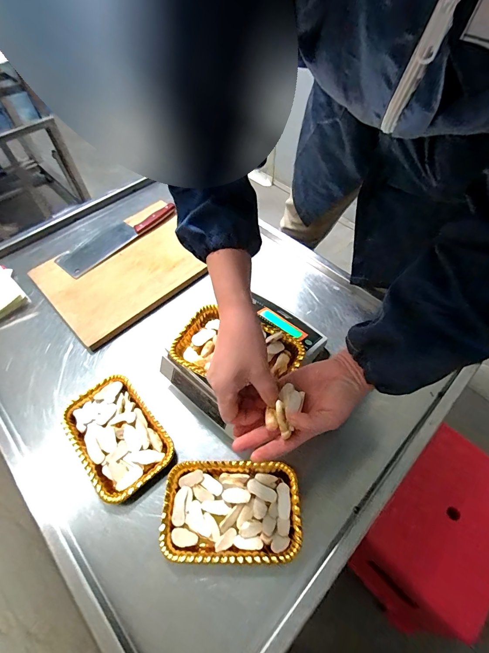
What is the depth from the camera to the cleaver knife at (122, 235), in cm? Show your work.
Edges: (65, 271), (171, 203)
Real size parallel to the image plane ≈ 30.7 cm
Size in the image = √((171 - 65)² + (271 - 203)²) = 126 px
Focal length ≈ 310 px
Distance from the camera = focal length · real size / size in the image = 310 · 30.7 / 126 = 75.5 cm
